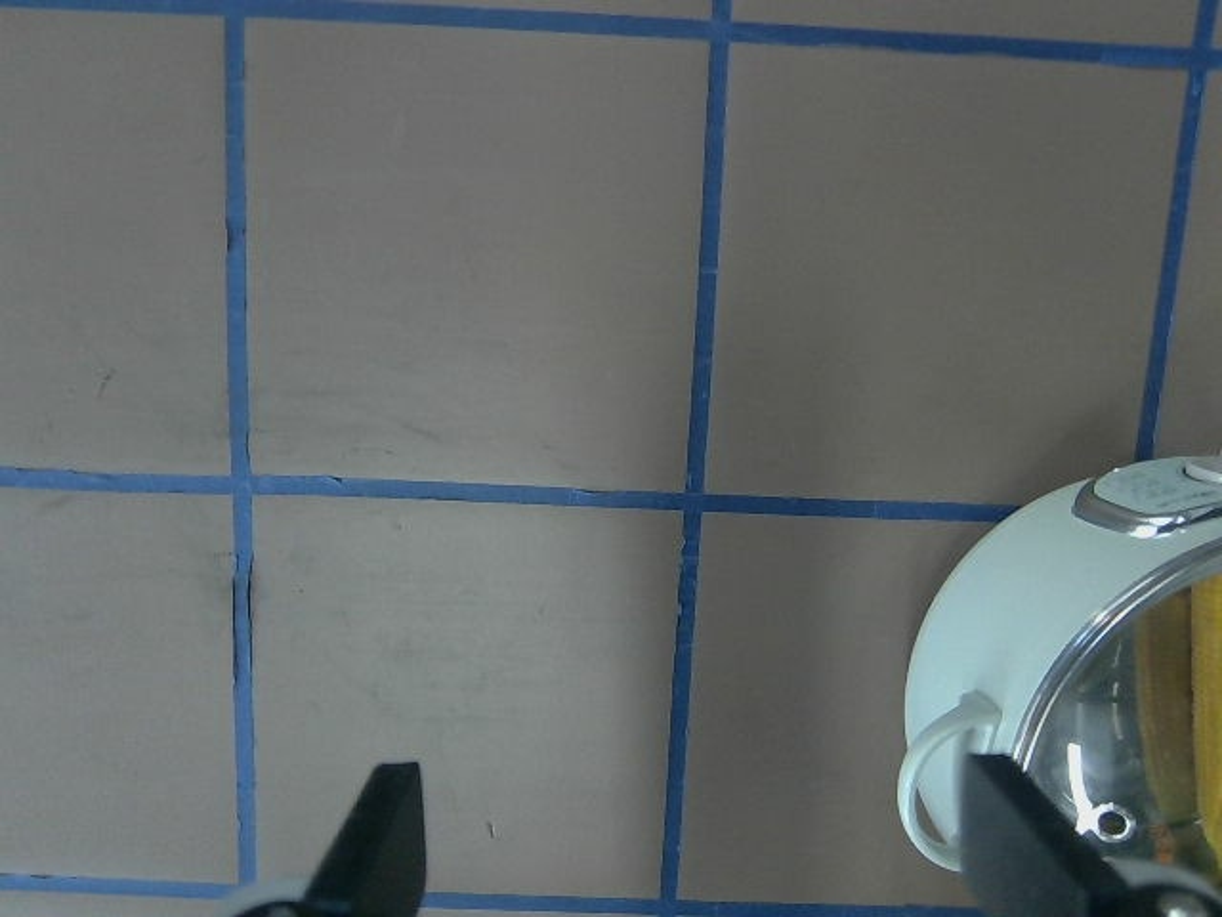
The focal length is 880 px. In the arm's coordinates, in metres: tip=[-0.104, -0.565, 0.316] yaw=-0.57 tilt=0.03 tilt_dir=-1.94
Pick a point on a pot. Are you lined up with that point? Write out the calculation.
Pot: at (993, 631)
Going straight down, the gripper lands at: (635, 488)
Error right in the image ≈ 0.159 m
Error up in the image ≈ -0.054 m
Image right, in the arm's axes = (cos(yaw), sin(yaw)) = (cos(-0.57), sin(-0.57)) = (0.842, -0.540)
Image up, in the arm's axes = (-sin(yaw), cos(yaw)) = (0.540, 0.842)
Move = error right × image right + error up × image up = 0.159 × (0.842, -0.540) + (-0.054) × (0.540, 0.842) = (0.105, -0.131) m
Target = tip + move = (-0.104, -0.565) + (0.105, -0.131) = (0.001, -0.696) m
Length of the move = √(0.105² + (-0.131)²) = 0.168 m
Lined up (within 0.02 m)? 0.168 ≥ 0.02, so no
